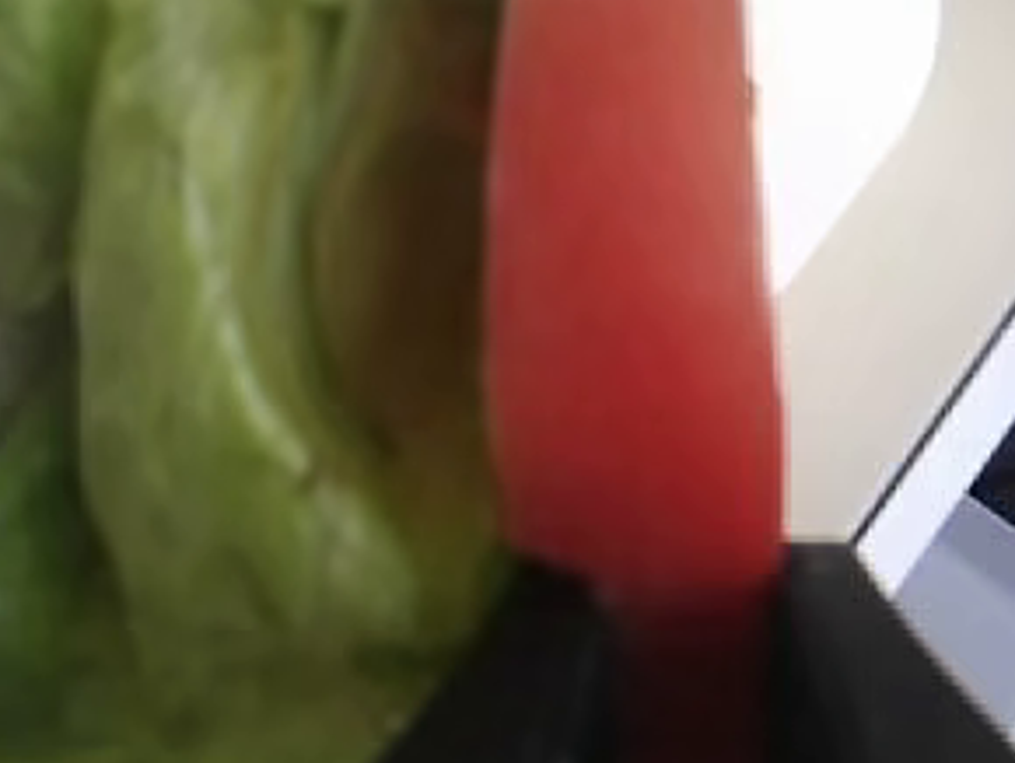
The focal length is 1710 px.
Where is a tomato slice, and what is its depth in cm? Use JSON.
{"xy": [628, 299], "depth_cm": 9.9}
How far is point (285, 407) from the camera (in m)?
0.104
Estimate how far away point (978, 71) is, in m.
0.223
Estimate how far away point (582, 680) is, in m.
0.095
